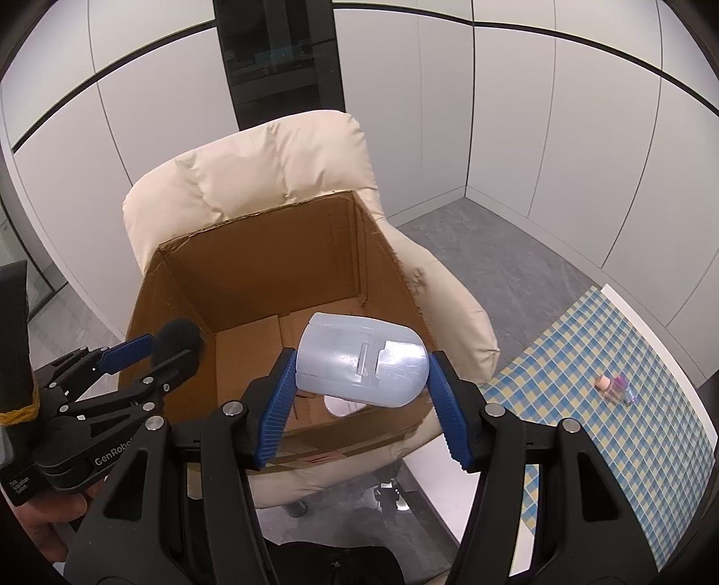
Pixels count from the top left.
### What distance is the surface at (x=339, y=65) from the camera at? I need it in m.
0.660 m

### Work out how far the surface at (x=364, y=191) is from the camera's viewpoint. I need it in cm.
45.8 cm

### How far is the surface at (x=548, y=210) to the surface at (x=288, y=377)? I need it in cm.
136.7 cm

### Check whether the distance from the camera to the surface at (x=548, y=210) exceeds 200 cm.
No

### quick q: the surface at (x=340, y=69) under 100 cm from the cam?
Yes

